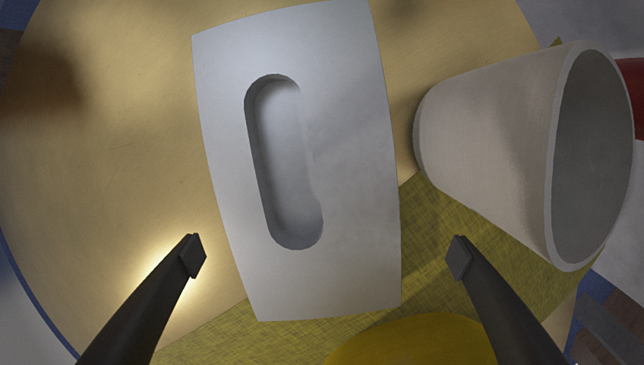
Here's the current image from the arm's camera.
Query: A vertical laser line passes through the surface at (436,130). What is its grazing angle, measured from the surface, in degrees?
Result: 0 deg
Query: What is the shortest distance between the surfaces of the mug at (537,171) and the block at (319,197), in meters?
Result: 0.018 m
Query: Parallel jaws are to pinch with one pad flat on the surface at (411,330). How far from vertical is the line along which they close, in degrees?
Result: 70 deg
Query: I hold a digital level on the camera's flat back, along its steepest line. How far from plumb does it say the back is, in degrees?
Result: 77 deg
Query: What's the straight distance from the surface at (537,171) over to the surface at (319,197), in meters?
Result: 0.090 m
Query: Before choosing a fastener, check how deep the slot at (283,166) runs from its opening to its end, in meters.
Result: 0.018 m
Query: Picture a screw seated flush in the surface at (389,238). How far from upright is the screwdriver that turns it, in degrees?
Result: 0 deg
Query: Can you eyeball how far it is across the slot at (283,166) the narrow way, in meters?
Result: 0.028 m
